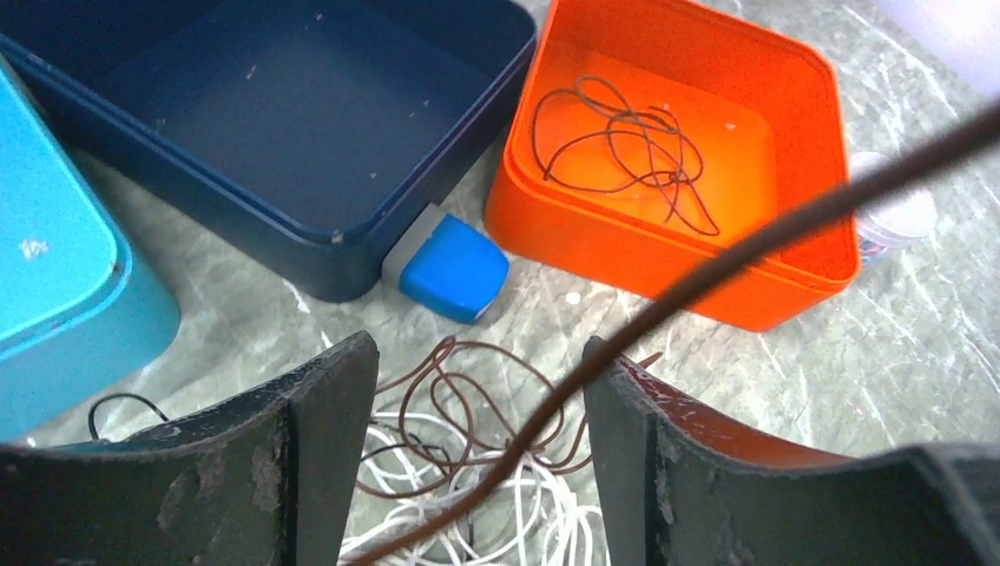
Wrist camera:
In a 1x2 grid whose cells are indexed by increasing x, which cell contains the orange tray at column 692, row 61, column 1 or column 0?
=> column 1
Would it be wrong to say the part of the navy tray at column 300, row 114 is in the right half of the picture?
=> yes
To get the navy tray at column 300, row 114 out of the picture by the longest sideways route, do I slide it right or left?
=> right
